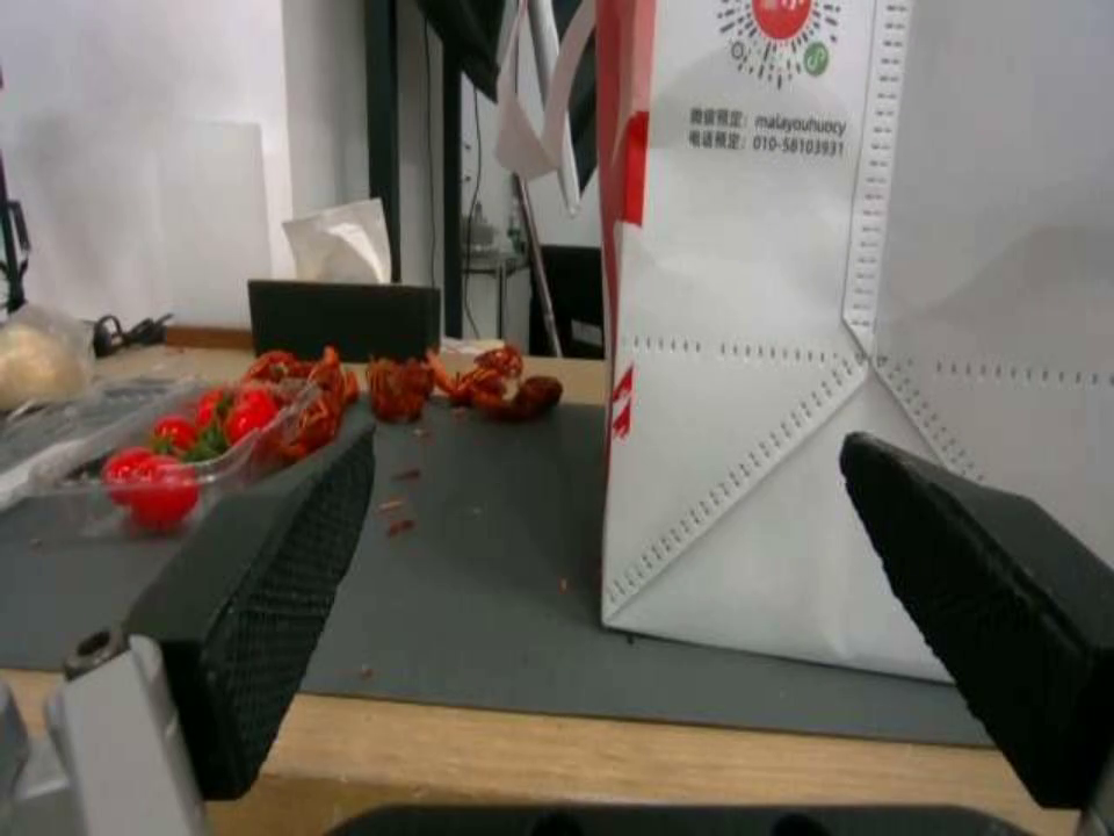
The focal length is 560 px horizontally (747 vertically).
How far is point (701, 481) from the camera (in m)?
0.233
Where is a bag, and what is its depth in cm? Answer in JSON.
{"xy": [825, 274], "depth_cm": 21.5}
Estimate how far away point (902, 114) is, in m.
0.203
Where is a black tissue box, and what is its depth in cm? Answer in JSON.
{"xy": [369, 321], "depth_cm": 74.2}
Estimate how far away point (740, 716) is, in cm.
21.4
